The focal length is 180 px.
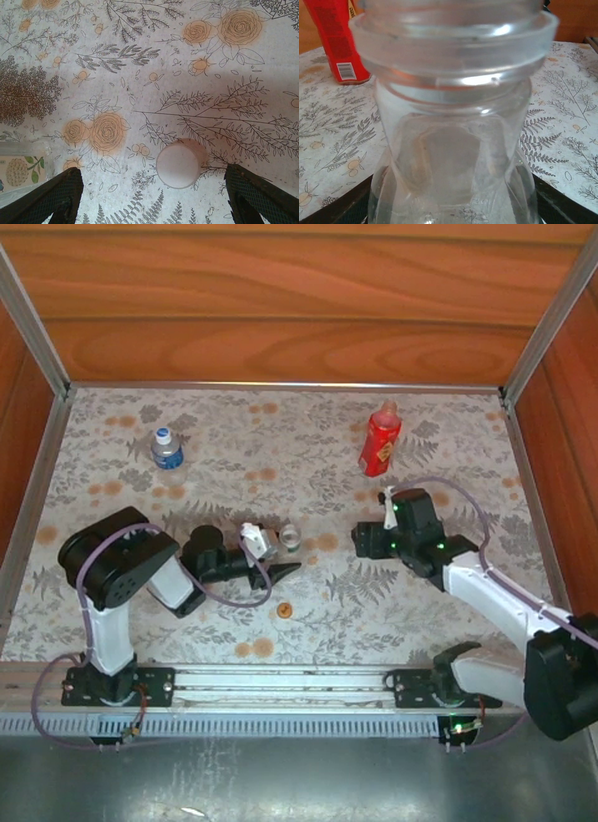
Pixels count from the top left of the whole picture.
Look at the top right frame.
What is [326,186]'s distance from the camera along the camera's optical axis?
16.8 cm

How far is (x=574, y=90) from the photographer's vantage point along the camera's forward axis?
29.6 centimetres

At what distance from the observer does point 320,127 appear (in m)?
0.235

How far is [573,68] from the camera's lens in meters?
0.367

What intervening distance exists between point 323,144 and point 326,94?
0.126 m

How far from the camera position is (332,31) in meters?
0.271

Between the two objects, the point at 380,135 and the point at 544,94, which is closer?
the point at 380,135

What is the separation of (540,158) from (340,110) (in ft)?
0.888

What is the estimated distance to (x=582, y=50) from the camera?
0.447m

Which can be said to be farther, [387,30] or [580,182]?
[387,30]

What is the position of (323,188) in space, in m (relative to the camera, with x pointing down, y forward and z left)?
(0.071, 0.168, 0.116)

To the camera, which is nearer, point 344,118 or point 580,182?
point 580,182

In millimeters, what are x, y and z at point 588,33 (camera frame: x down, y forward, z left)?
(-226, 523, -405)

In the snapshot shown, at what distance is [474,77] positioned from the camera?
28.1 cm

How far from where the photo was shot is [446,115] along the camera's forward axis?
0.814ft

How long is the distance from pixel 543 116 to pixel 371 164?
0.221 meters
